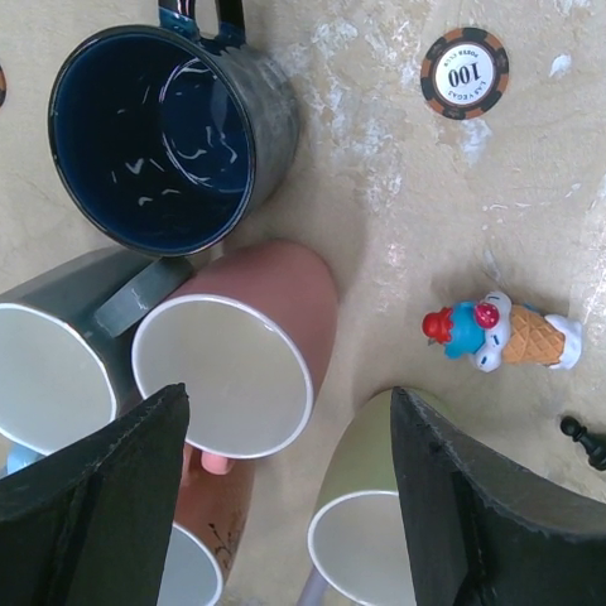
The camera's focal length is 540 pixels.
Of the grey mug located at (39, 360) and the dark blue mug located at (166, 133), which one is closer to the gripper's fingertips?

The grey mug.

Measured against the pink mug located at (235, 360), does the grey mug located at (39, 360) sit left or right in the frame?

Left.

Should the pink mug located at (235, 360) go down or up in the frame in order to reach the dark blue mug located at (166, 133)?

Up.

